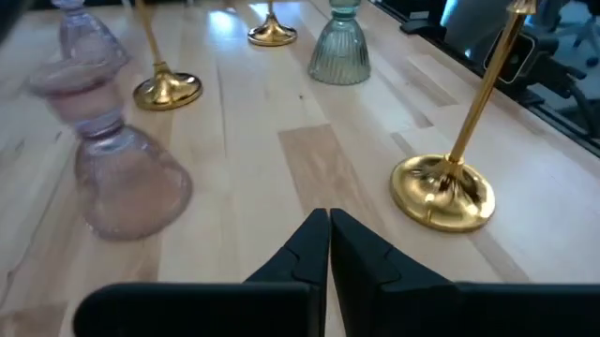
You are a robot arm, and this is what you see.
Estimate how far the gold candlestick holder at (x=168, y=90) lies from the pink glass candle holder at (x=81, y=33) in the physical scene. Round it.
That's roughly 15 cm.

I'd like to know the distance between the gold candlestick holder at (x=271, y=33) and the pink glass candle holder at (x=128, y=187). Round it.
I'd say 31 cm.

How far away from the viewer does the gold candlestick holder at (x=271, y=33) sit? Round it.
Approximately 41 cm.

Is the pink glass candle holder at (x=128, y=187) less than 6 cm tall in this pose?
No

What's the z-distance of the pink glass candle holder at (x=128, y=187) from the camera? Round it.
Around 19 cm.

